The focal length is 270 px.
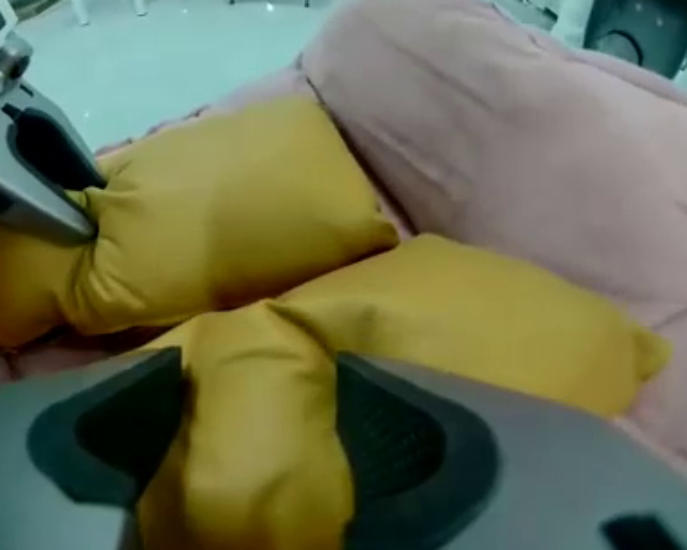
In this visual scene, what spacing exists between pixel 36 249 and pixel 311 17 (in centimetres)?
190.1

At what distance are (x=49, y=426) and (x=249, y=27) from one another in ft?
5.675

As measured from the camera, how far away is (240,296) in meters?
0.160

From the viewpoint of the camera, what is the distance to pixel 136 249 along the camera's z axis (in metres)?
0.128

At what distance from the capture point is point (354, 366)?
9.3cm

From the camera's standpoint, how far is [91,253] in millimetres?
125

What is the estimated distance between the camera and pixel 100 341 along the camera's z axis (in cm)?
14.4

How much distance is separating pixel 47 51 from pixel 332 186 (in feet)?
6.922

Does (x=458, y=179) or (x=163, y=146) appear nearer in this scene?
(x=163, y=146)

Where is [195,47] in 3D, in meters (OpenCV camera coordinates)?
(-0.649, -1.093, 0.882)

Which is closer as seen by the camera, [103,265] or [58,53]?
[103,265]

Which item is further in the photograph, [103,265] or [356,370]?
[103,265]

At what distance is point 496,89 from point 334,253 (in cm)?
15.1

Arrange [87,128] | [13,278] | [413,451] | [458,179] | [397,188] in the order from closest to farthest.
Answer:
[413,451]
[13,278]
[458,179]
[397,188]
[87,128]

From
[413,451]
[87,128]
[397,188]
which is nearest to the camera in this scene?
[413,451]

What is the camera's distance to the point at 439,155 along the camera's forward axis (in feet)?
0.627

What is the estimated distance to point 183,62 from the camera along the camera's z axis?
2.726 ft

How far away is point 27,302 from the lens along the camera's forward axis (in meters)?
0.099

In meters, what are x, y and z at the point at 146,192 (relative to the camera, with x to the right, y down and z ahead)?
(-0.116, -0.048, 0.129)

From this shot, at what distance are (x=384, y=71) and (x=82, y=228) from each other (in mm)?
256

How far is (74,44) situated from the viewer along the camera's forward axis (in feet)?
2.232

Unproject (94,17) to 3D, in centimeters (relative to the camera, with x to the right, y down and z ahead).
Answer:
(-154.9, -171.6, 77.7)

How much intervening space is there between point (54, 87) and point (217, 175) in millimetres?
1531
